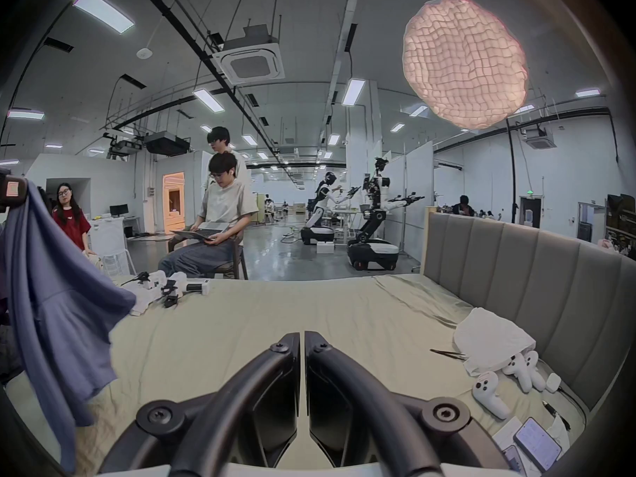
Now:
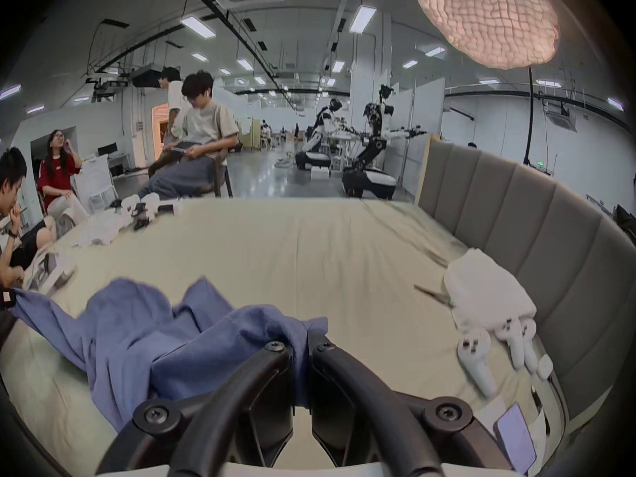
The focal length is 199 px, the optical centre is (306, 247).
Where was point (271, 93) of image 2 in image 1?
[273, 167]
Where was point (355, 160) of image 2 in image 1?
[358, 233]
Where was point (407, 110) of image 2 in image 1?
[401, 175]
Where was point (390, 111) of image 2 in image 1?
[387, 183]
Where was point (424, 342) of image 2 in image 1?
[444, 390]
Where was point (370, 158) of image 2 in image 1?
[373, 230]
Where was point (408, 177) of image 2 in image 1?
[408, 242]
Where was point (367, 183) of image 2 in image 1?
[372, 255]
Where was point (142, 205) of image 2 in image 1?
[172, 283]
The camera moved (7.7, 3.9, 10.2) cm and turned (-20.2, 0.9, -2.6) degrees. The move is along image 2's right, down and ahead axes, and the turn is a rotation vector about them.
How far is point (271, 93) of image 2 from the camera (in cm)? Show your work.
Same point in image 1: (273, 167)
Lens distortion: too large to triangulate
Depth by eye ≈ 551.8 cm
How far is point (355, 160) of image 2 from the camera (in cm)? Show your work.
Same point in image 1: (358, 233)
Lens distortion: too large to triangulate
Depth by eye ≈ 239.6 cm
